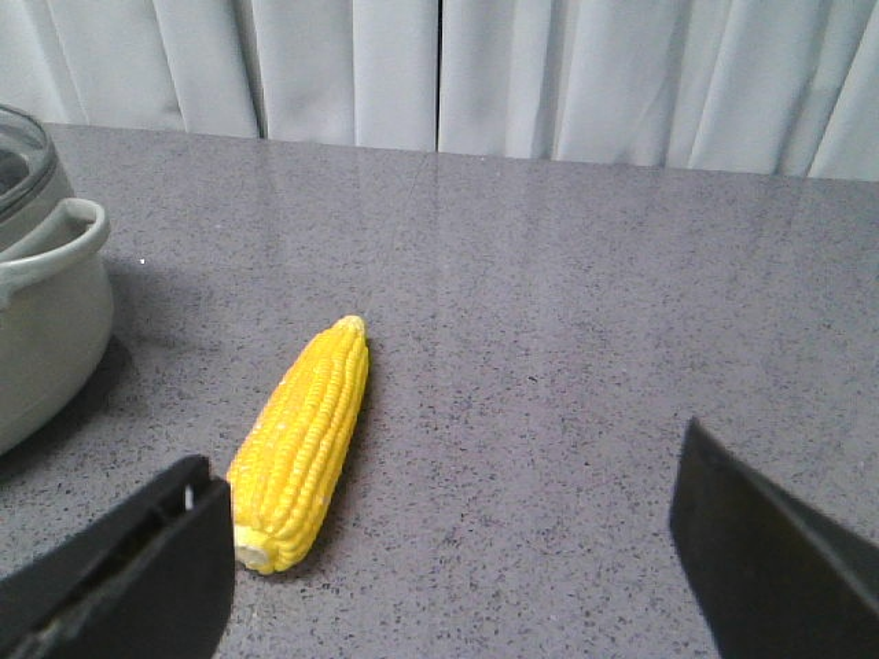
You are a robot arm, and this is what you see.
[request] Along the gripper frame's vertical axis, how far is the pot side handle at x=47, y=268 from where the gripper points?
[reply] The gripper's vertical error to the pot side handle at x=47, y=268, expressed in its own frame, is 0.9 inches down.
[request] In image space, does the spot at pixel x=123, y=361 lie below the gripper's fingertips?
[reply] Nope.
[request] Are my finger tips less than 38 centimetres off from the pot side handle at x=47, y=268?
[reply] yep
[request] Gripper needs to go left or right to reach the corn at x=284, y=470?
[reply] Aligning the TCP with the corn at x=284, y=470 requires a shift to the left.
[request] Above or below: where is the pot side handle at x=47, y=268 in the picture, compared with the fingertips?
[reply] In the picture, the pot side handle at x=47, y=268 is above the fingertips.
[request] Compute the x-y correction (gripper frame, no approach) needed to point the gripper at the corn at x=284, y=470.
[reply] The in-plane displacement from the gripper axis to the corn at x=284, y=470 amounts to 2.9 inches left and 4.3 inches down.
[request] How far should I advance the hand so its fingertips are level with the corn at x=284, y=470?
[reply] Depth-wise, along the approach, the corn at x=284, y=470 lies in front of the fingers by 6.8 inches.
